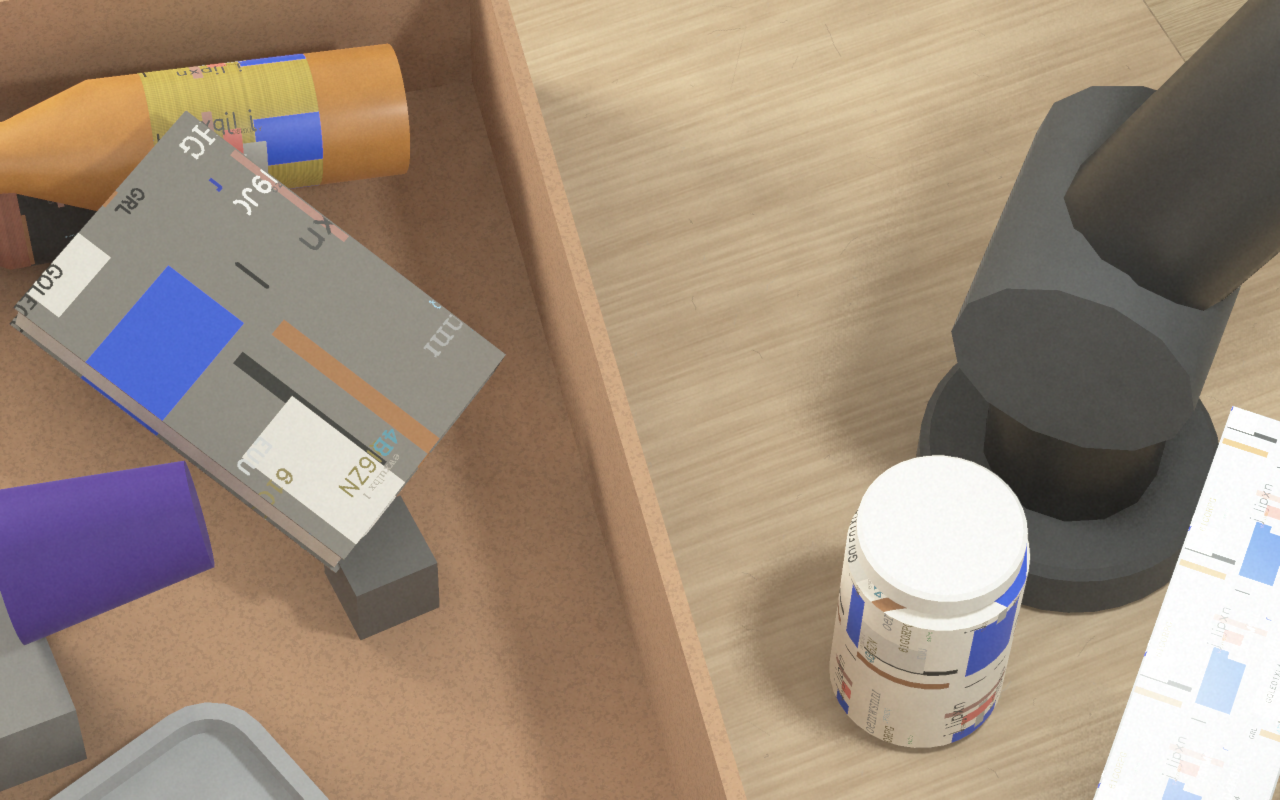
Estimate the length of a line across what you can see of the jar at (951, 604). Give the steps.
Physical size ≈ 7.4 cm
Edges: (840, 589), (1018, 614)
Apparent size = √((1018 - 840)² + (614 - 589)²) = 180 px
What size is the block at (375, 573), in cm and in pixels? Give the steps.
Physical size ≈ 4.6 cm
Edges: (337, 594), (428, 546)
Apparent size = √((428 - 337)² + (594 - 546)²) = 103 px
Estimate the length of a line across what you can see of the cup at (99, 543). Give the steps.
Physical size ≈ 5.6 cm
Edges: (80, 477), (117, 606)
Apparent size = √((117 - 80)² + (606 - 477)²) = 134 px
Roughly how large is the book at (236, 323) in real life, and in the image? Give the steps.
Physical size ≈ 17.7 cm
Edges: (95, 215), (421, 464)
Apparent size = √((421 - 95)² + (464 - 215)²) = 410 px
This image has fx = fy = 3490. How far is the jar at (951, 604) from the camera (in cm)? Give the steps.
Distance = focal length × physical size / apparent size = 3490 × 7.4 / 180 = 143.5 cm
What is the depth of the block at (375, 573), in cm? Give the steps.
Distance = focal length × physical size / apparent size = 3490 × 4.6 / 103 = 155.9 cm
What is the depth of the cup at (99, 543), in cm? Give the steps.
Distance = focal length × physical size / apparent size = 3490 × 5.6 / 134 = 145.9 cm
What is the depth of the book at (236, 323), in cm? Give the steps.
Distance = focal length × physical size / apparent size = 3490 × 17.7 / 410 = 150.7 cm
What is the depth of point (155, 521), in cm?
142.9
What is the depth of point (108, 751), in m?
1.490
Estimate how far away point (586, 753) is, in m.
1.494
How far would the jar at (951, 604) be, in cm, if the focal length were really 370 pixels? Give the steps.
Distance = focal length × physical size / apparent size = 370 × 7.4 / 180 = 15.2 cm
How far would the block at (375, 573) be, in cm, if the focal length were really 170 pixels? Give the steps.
Distance = focal length × physical size / apparent size = 170 × 4.6 / 103 = 7.6 cm
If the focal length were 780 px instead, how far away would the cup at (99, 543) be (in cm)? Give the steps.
Distance = focal length × physical size / apparent size = 780 × 5.6 / 134 = 32.6 cm
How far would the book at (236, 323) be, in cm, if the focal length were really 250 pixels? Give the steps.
Distance = focal length × physical size / apparent size = 250 × 17.7 / 410 = 10.8 cm
